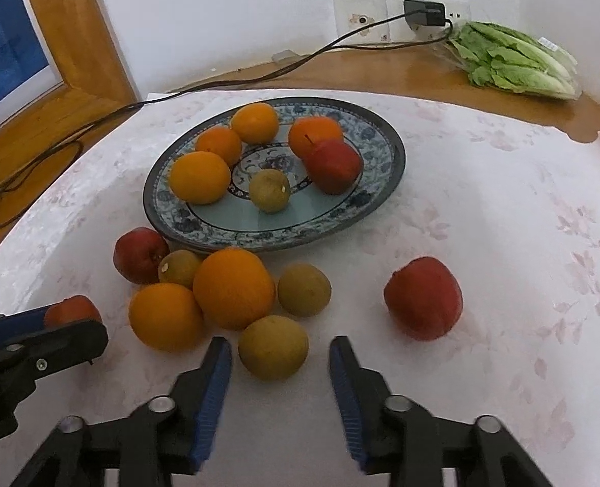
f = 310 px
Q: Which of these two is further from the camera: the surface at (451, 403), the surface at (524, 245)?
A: It's the surface at (524, 245).
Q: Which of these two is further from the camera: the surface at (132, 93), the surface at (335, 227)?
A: It's the surface at (132, 93).
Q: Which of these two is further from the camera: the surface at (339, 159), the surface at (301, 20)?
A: It's the surface at (301, 20).
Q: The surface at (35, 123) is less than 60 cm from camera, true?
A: Yes
